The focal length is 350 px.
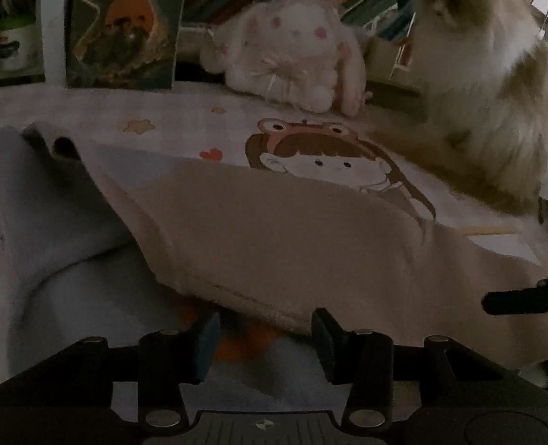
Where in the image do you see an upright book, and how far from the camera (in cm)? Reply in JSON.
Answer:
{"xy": [125, 15], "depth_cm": 38.3}

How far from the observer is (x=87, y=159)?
0.20 meters

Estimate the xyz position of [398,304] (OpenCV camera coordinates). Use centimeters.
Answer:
(8.8, 5.7, 22.9)

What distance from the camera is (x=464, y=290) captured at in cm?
25.1

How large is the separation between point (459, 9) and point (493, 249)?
308 mm

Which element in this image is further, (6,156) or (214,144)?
(214,144)

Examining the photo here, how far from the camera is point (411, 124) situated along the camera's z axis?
20.15 inches

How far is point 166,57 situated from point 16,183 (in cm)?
29.0

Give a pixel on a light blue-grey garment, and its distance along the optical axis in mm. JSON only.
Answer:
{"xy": [45, 238], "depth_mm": 202}

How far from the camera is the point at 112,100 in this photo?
0.41 meters

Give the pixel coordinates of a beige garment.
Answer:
(287, 232)

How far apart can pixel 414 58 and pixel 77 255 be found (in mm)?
498

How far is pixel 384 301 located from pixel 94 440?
0.21 m

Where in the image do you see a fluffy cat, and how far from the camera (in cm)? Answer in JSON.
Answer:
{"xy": [492, 75], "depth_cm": 35.9}

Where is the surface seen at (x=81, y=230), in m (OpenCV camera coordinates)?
(-0.134, 0.005, 0.216)

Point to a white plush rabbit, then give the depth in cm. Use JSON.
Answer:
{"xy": [293, 52], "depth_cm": 43.3}

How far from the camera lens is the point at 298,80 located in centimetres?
45.3

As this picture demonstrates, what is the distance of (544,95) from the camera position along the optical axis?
0.35m

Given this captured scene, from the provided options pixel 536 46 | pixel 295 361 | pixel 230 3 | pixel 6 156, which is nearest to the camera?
pixel 295 361

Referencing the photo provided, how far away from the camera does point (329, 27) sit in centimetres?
41.7

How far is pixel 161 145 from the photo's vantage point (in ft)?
1.14
